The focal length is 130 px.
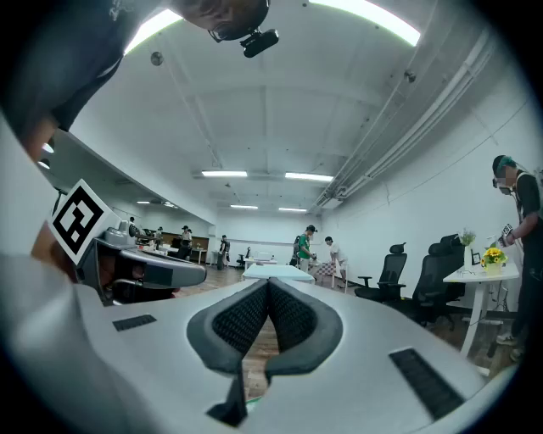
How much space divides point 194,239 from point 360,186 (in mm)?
6835

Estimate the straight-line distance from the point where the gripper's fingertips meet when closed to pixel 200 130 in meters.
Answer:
2.865

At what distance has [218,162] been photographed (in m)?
3.086

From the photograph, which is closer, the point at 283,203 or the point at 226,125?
the point at 226,125

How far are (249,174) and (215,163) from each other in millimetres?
1136

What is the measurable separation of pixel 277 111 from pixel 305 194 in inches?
129.52

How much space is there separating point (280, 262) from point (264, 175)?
3946 millimetres

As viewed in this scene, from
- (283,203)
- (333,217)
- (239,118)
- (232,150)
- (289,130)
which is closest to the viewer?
(239,118)

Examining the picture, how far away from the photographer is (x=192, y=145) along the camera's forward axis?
2.909 metres

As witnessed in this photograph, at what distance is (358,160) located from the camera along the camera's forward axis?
268.7 centimetres

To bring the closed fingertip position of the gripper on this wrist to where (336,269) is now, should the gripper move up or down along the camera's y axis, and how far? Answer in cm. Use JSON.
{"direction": "down", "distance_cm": 155.4}

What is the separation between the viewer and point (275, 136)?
2.801 m

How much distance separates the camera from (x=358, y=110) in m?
1.886

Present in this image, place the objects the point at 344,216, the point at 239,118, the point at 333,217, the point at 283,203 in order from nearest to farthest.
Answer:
the point at 239,118 → the point at 344,216 → the point at 333,217 → the point at 283,203

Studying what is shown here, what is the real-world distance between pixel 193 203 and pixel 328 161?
471.9 cm

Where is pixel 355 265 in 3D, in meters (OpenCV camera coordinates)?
(2.526, 1.501, 3.230)

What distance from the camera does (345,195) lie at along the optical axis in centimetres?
353.8

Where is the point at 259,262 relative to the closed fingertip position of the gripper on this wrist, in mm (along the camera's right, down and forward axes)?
(-205, 822, 2171)

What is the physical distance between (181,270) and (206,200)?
223.68 inches

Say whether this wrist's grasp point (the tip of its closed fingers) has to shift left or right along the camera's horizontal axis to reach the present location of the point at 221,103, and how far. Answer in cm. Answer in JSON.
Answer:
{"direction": "left", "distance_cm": 100.5}

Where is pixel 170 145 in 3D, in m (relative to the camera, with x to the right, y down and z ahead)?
(-2.863, -1.994, 2.812)

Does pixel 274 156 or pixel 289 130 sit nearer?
pixel 289 130

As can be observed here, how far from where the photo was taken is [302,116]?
228.3 centimetres

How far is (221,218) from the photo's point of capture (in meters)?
6.094

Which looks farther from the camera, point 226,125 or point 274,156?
point 274,156

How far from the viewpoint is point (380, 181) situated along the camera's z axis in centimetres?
258.0

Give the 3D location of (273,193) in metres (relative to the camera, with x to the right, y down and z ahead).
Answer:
(0.121, -0.874, 5.124)
